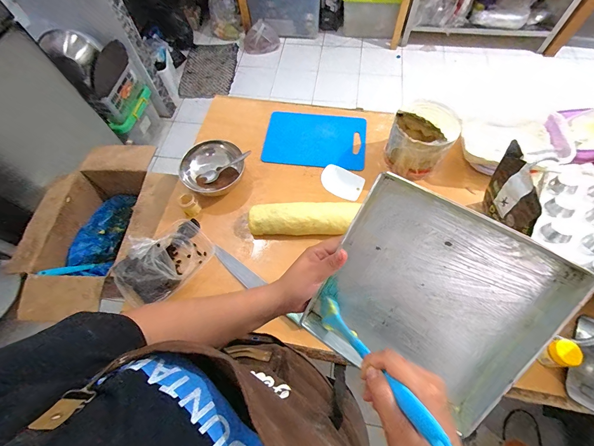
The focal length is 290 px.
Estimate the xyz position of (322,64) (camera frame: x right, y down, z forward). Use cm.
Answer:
(18.0, -114.0, 208.6)

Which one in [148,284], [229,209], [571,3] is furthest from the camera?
[571,3]

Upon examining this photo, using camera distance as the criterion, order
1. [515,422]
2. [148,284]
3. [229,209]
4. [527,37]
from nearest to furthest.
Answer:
1. [148,284]
2. [229,209]
3. [515,422]
4. [527,37]

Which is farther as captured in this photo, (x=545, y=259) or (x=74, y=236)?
(x=74, y=236)

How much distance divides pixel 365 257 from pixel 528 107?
2.557m

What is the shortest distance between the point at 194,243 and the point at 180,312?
36.8cm

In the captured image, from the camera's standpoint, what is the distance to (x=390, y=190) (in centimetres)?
36.7

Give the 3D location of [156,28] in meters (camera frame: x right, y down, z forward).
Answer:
(-0.926, -1.279, 1.911)

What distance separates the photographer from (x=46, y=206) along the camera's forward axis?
0.816m

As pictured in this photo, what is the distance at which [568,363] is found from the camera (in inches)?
20.73

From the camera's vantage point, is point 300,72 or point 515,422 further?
point 300,72

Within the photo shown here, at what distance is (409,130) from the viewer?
756 mm

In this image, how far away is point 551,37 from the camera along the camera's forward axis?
1857mm

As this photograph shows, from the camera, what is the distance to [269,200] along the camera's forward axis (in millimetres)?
793

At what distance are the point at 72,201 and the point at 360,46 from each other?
204.9 centimetres

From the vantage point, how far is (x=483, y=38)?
198.0 centimetres

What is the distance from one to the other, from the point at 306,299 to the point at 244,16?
2.453 metres

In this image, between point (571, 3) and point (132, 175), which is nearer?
point (132, 175)

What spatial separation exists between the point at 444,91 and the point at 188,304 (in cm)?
249.6

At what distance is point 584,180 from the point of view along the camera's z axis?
2.240 ft

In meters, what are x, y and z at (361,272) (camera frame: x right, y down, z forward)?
(0.088, 0.067, 0.396)

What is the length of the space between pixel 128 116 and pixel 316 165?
124.8 cm

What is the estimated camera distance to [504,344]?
1.129 feet
